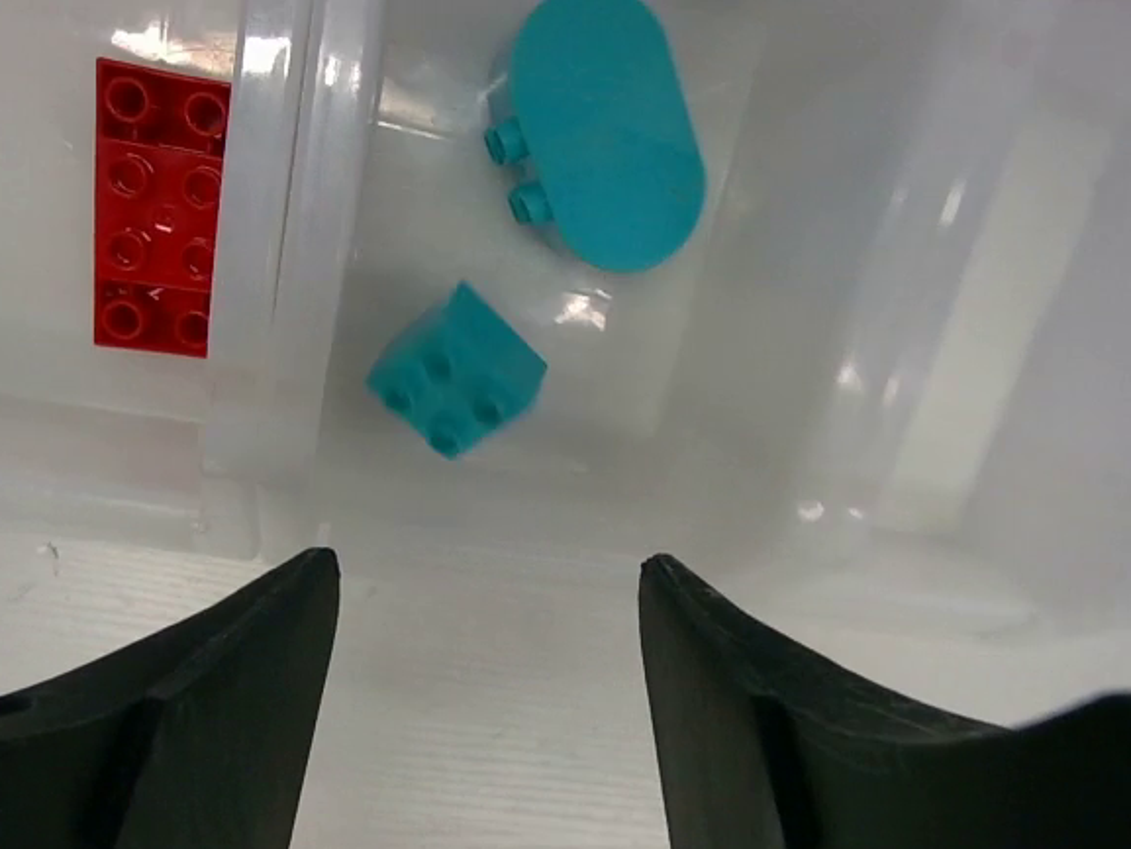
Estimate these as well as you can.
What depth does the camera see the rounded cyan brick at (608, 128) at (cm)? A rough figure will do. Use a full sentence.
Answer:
Along the camera's viewing axis, the rounded cyan brick at (608, 128) is 17 centimetres out.
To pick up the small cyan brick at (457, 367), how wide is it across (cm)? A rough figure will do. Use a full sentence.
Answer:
The width of the small cyan brick at (457, 367) is 4 centimetres.
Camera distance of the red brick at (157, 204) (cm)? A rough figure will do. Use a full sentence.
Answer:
Looking through the camera, the red brick at (157, 204) is about 17 centimetres away.
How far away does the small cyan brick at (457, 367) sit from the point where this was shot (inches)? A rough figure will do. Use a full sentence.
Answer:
The distance from the camera to the small cyan brick at (457, 367) is 7 inches.
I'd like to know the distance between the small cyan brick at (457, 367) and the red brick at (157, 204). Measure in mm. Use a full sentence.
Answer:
The Euclidean distance from the small cyan brick at (457, 367) to the red brick at (157, 204) measures 77 millimetres.
